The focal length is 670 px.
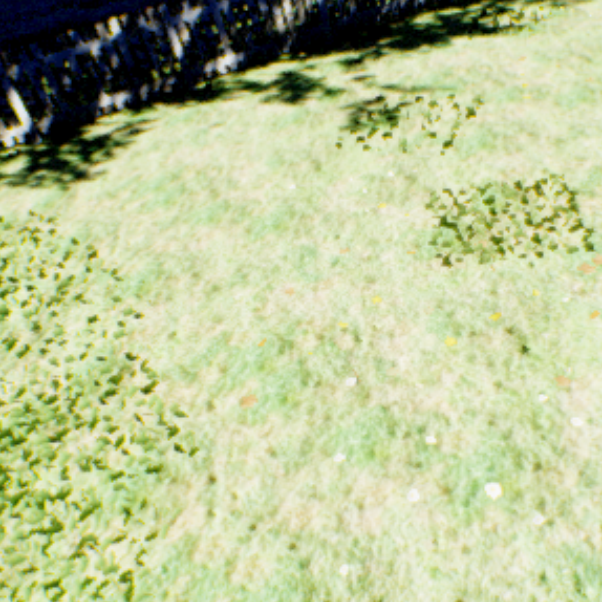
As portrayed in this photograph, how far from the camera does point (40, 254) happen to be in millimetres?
7967

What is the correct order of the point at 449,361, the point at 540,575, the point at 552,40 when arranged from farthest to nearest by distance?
the point at 552,40
the point at 449,361
the point at 540,575

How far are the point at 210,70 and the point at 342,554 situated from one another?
9.35 m

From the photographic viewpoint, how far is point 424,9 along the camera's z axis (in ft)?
39.9

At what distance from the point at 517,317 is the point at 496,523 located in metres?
1.85

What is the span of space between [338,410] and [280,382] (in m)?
0.61

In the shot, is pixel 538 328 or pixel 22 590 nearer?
pixel 22 590

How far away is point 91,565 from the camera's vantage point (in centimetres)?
432

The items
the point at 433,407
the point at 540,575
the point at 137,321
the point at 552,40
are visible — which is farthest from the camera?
the point at 552,40

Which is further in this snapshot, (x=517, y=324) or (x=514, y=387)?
(x=517, y=324)

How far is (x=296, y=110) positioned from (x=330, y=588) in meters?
7.35

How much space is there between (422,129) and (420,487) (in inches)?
209

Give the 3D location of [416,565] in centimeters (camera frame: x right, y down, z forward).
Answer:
(66, 149, 366)

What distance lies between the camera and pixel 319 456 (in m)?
4.50

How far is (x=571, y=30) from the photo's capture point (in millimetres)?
9657

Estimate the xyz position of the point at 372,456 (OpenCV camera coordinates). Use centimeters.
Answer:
(49, 103, 437)

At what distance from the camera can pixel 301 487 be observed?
4.33 metres

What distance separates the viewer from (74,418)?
5477mm

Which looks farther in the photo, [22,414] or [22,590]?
[22,414]

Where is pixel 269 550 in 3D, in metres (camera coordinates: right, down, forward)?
(-0.17, 1.50, 4.02)

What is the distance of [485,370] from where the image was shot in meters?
4.70

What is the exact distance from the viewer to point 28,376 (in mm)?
6139

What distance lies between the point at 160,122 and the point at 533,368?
303 inches
